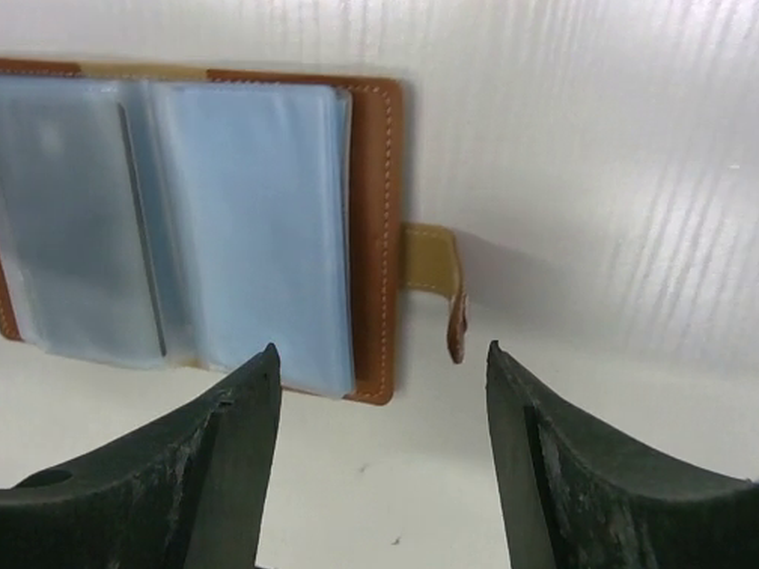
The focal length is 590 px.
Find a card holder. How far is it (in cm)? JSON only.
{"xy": [133, 119], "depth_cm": 17.3}
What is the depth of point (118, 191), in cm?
18.0
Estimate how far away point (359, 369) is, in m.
0.196
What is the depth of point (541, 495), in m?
0.091
